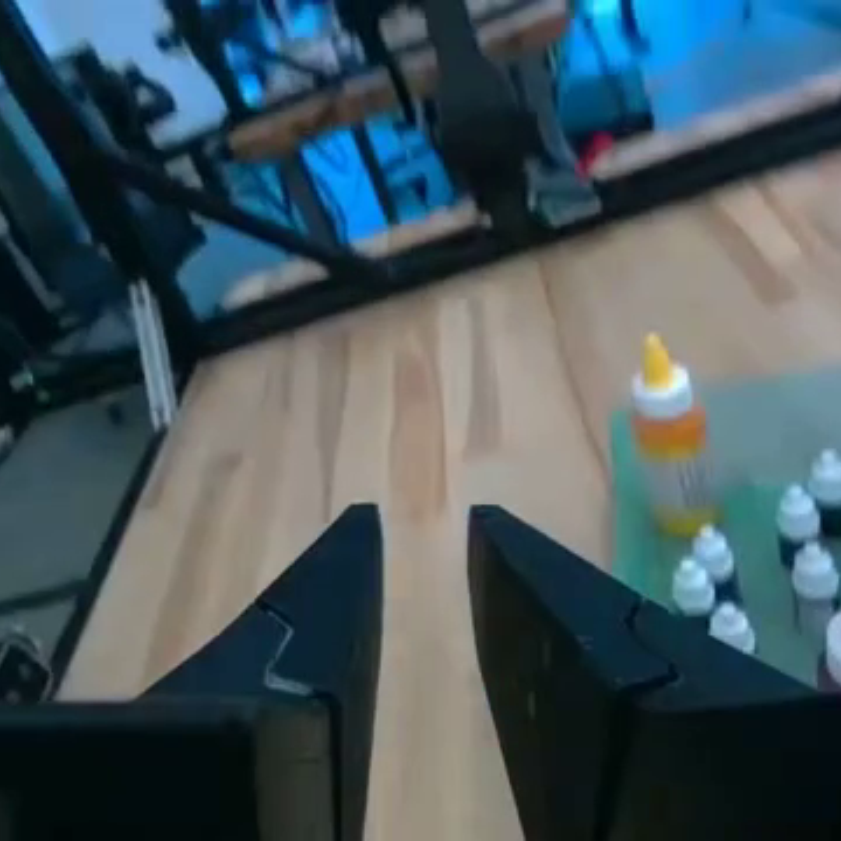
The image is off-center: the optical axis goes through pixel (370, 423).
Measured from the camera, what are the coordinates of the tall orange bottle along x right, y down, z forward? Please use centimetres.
(14.1, 0.2, 35.9)
